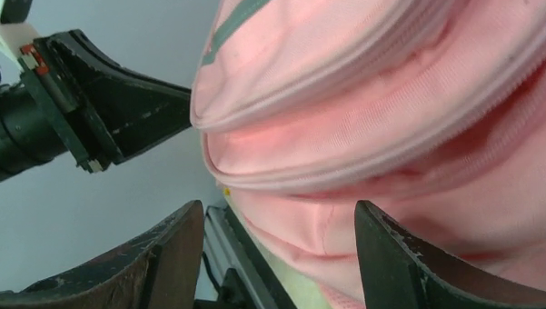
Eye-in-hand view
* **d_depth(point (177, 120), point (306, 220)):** 11.2 cm.
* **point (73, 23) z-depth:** 61.0 cm.
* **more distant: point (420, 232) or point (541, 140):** Point (420, 232).
